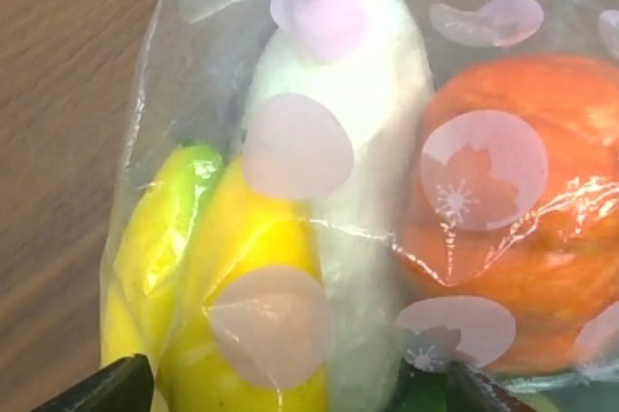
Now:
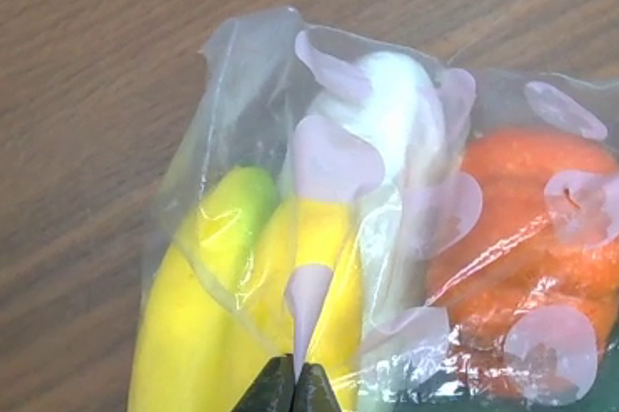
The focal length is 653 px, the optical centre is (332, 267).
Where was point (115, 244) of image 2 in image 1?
hidden
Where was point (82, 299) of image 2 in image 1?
hidden
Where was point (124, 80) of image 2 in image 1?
[134, 49]
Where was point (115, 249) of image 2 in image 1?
hidden
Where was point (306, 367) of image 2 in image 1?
moved
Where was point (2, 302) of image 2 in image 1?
[36, 311]
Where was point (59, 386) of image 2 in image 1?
hidden
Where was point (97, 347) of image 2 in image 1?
hidden
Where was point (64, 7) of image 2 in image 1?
out of view
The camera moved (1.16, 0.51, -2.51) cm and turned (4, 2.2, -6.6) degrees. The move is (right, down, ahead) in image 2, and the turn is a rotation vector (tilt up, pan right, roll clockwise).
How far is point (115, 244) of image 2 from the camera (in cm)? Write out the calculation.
In image 1: hidden, so can't triangulate
Depth ≈ 23.7 cm
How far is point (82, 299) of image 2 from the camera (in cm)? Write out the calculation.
In image 1: hidden, so can't triangulate
Depth ≈ 23.7 cm
